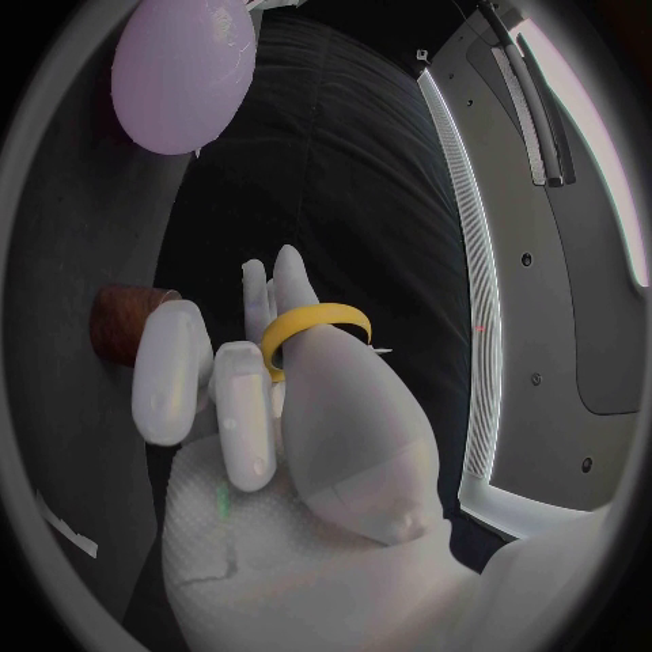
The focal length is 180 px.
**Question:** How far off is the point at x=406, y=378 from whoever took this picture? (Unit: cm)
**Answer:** 85.0

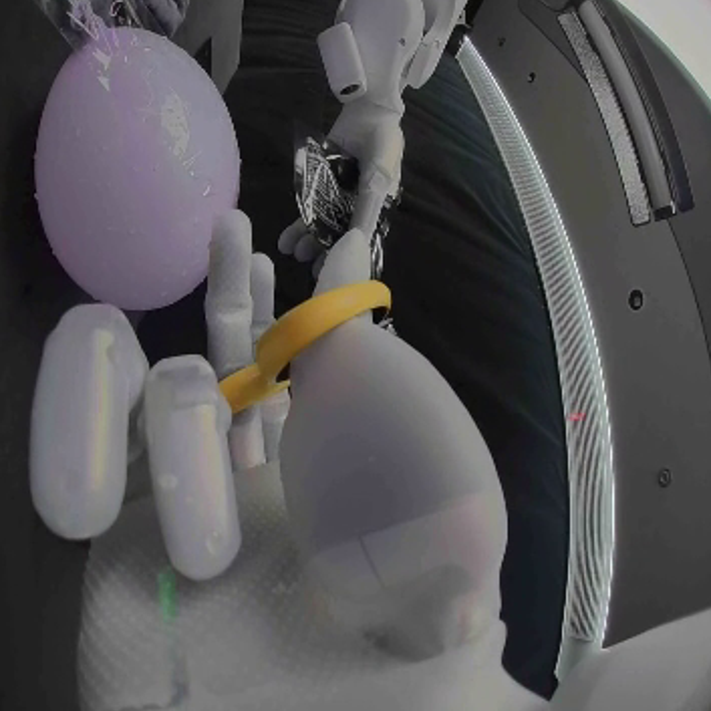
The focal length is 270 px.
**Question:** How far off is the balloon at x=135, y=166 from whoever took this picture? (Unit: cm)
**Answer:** 9.8

